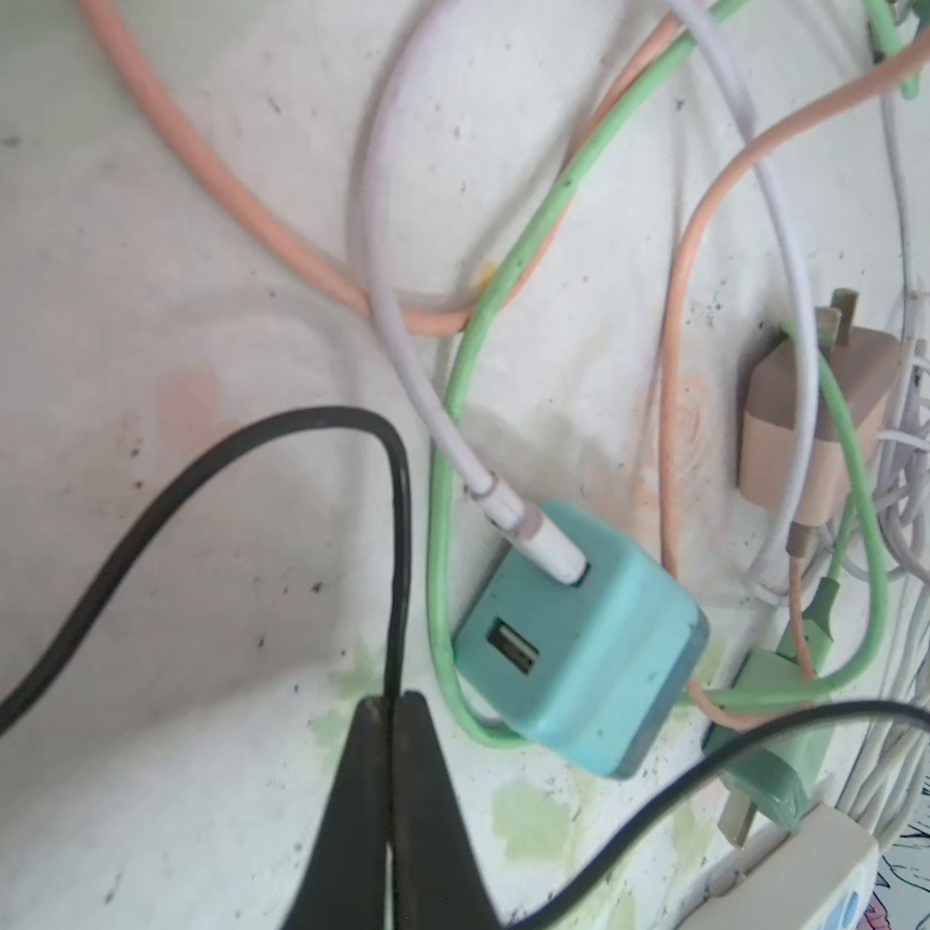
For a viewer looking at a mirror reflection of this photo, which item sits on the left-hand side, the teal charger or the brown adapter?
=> the brown adapter
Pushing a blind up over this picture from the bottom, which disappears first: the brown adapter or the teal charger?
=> the teal charger
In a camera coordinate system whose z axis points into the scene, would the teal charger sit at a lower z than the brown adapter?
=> yes
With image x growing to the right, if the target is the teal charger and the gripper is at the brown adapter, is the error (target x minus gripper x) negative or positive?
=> negative
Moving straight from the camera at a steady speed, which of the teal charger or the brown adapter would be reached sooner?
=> the teal charger
